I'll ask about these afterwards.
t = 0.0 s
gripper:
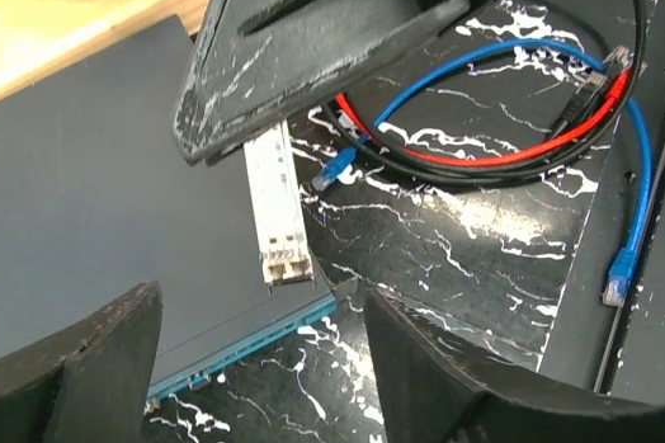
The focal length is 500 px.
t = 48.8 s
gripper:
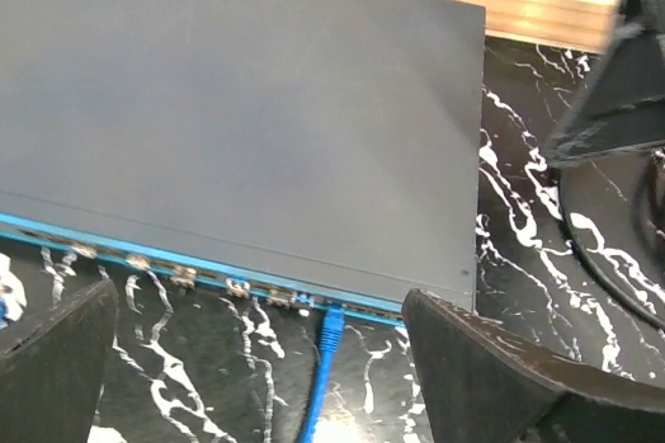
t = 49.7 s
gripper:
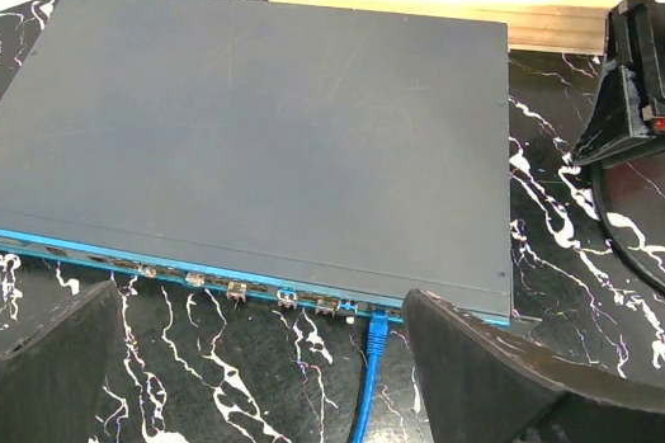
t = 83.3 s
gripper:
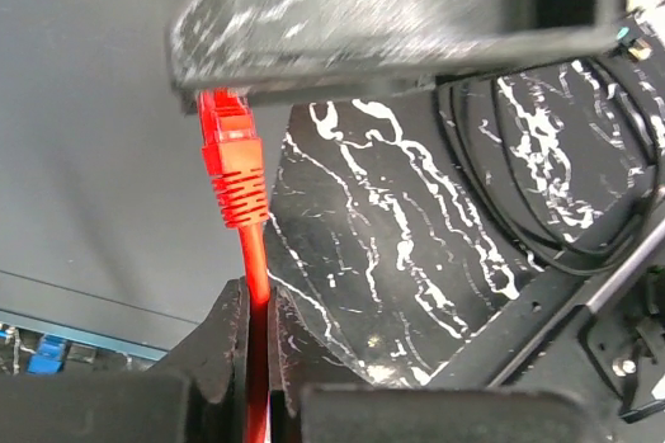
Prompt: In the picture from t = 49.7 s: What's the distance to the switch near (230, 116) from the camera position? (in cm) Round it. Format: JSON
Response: {"value_cm": 42}

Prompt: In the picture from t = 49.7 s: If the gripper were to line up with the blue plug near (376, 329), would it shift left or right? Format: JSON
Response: {"value": "right"}

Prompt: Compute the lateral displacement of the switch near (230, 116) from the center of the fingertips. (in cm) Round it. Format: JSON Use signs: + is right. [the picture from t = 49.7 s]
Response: {"right_cm": -3}

